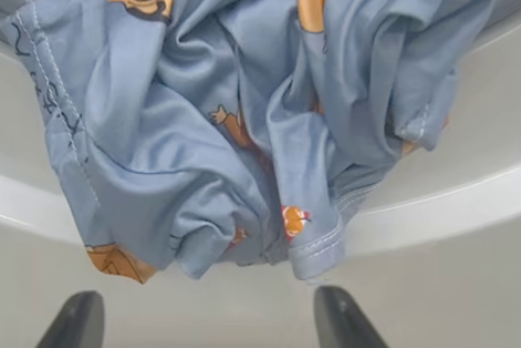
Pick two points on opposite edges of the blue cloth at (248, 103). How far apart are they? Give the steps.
Actual size: about 14.4 cm
Edges: (54, 170), (485, 22)
Size in the image = sqrt((485 - 54)^2 + (170 - 22)^2) = 456 px
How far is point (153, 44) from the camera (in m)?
0.175
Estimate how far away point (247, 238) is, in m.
0.203
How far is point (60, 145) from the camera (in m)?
0.189
